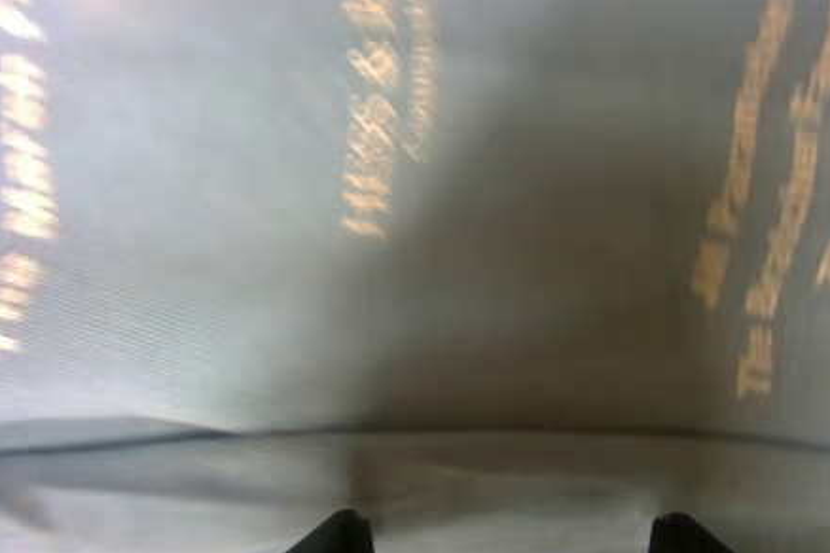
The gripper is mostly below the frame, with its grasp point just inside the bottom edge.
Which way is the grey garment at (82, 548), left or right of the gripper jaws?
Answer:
left
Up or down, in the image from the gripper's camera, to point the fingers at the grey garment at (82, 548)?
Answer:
down
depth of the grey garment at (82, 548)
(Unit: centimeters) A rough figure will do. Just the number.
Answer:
13
